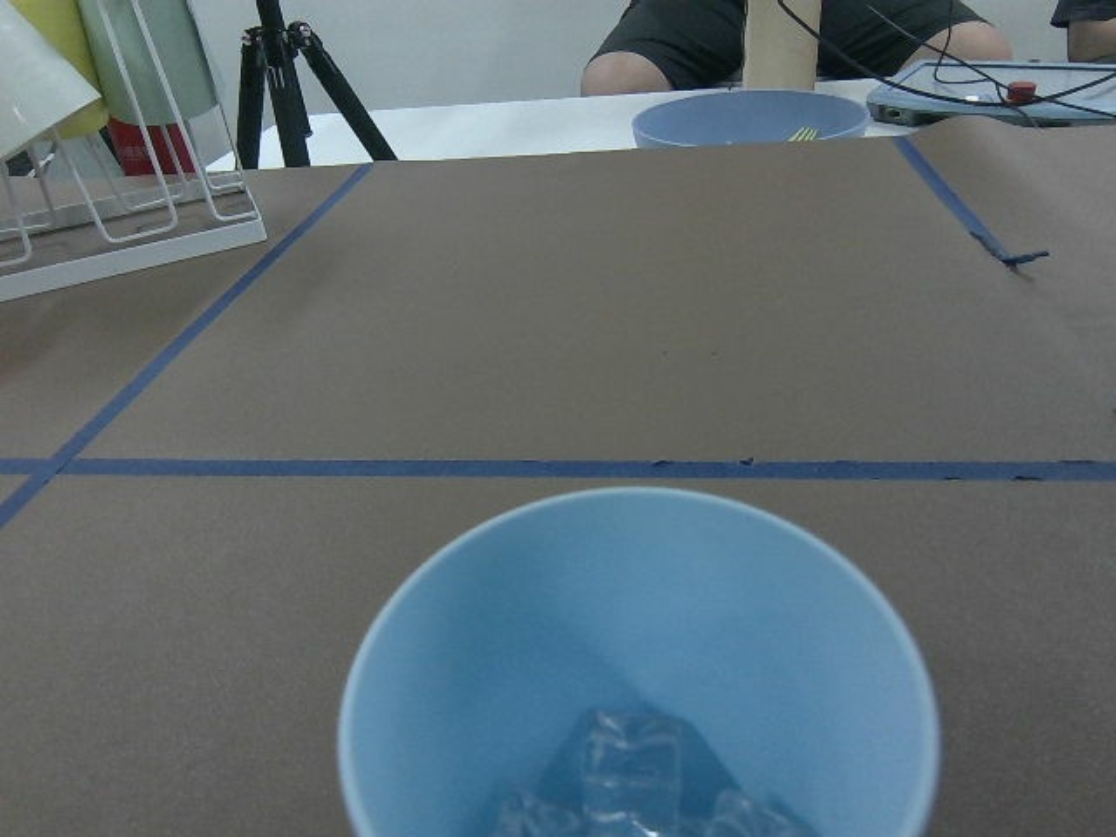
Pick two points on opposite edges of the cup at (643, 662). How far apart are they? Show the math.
Real size ≈ 7.8 cm
Edge pixels: (354, 662), (923, 662)
Size in the image = 923 - 354 = 569 px
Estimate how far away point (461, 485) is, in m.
0.29
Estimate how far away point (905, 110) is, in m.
0.95
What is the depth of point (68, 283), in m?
0.48
